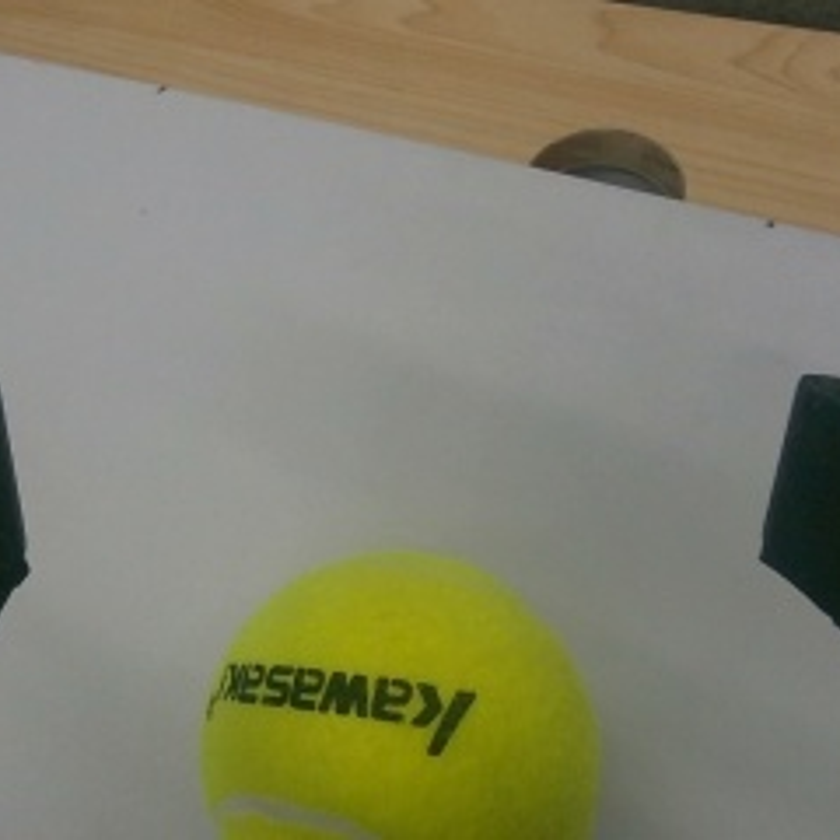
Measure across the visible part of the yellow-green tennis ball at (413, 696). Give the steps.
True span ≈ 5.8 cm
Endpoints: (211, 696), (582, 696)
Apparent span = 582 - 211 = 371 px
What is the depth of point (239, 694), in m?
0.12
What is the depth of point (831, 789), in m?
0.14
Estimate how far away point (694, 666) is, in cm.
15.9
